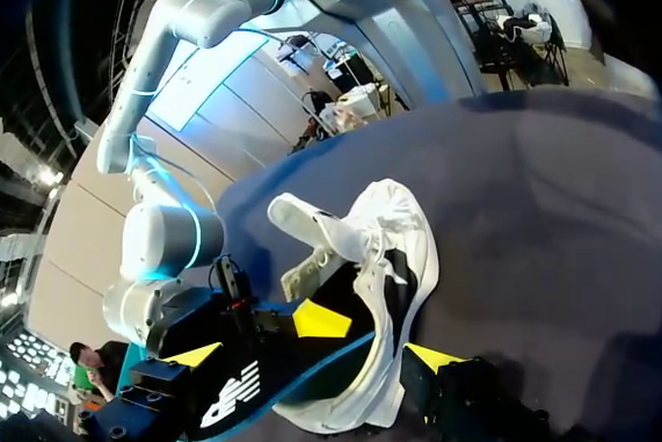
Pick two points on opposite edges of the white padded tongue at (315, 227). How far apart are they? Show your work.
Physical size ≈ 8.1 cm
Endpoints: (270, 204), (363, 252)
Size in the image = √((363 − 270)² + (252 − 204)²) = 105 px
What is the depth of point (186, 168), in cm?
186.7
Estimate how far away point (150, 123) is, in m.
1.528
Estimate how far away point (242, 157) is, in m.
2.214
